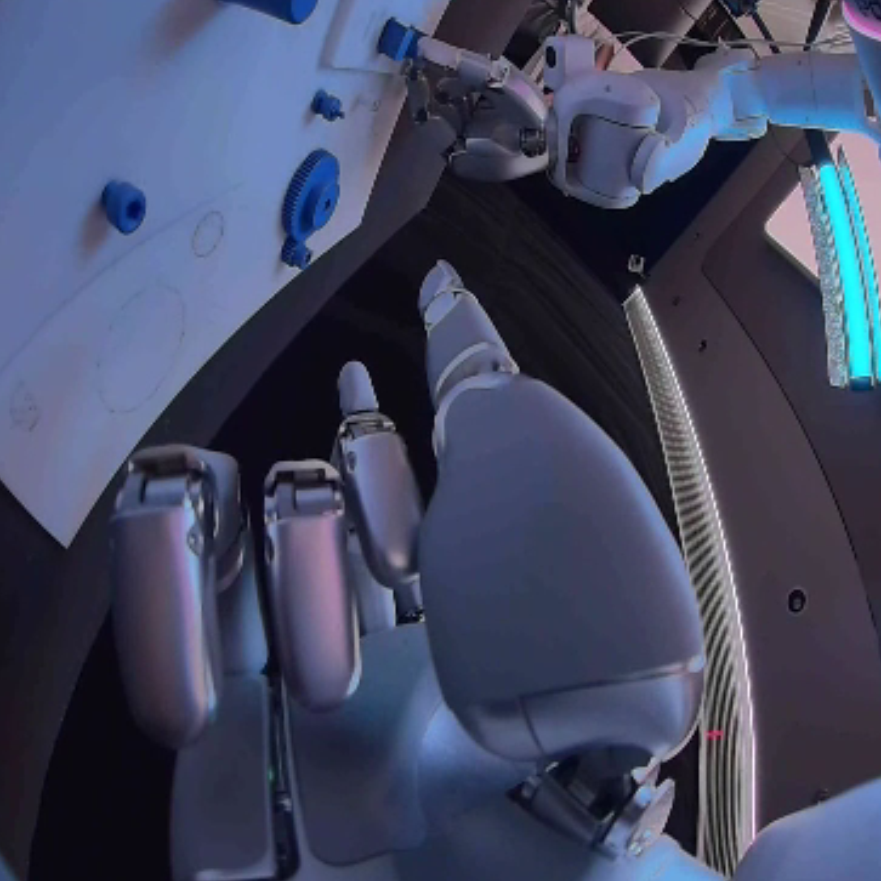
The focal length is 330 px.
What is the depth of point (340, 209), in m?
0.304
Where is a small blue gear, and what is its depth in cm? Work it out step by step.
Position in the image: (311, 197)
Edge pixels: (286, 260), (329, 154)
Span in pixels = sqrt((329 - 286)^2 + (260 - 154)^2) = 114 px
Real span: about 7.6 cm
Depth = focal length * real span / span in pixels = 330 * 7.6 / 114 = 22.0 cm
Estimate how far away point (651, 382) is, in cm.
200.0
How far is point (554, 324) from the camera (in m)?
1.584
